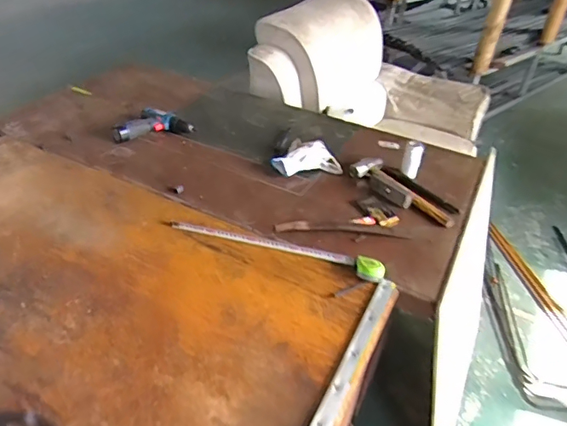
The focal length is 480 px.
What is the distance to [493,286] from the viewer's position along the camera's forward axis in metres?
2.087

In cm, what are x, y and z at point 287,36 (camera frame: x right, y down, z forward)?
(1.5, -70.3, 189.6)

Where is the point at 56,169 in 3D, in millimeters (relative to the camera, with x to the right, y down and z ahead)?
(-608, -116, 1272)

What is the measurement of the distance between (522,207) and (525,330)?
2.608ft

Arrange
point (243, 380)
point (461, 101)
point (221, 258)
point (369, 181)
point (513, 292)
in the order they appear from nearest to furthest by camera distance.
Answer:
point (243, 380) < point (221, 258) < point (369, 181) < point (513, 292) < point (461, 101)

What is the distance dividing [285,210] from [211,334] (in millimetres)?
437

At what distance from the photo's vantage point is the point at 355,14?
239.6 centimetres

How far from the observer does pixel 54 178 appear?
1.242 metres

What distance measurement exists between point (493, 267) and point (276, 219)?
1.353 metres

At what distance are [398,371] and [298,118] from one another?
935mm

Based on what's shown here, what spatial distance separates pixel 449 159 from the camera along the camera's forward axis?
4.766 ft

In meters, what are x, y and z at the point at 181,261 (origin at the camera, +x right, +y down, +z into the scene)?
(-0.221, 0.105, 1.034)

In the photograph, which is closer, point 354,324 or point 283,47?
point 354,324

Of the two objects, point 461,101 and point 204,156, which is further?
point 461,101

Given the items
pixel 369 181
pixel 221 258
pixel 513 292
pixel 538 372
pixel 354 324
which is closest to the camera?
pixel 354 324

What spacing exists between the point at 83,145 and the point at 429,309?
1.040 meters

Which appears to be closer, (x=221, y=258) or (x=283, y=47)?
(x=221, y=258)

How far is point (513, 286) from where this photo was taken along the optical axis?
6.873ft

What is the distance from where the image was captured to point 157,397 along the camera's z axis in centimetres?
77.7

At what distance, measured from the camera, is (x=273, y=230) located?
113.8 cm

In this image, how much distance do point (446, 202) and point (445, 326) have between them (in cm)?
82.7

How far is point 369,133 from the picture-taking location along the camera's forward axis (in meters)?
1.551

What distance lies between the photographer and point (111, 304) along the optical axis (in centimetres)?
92.7
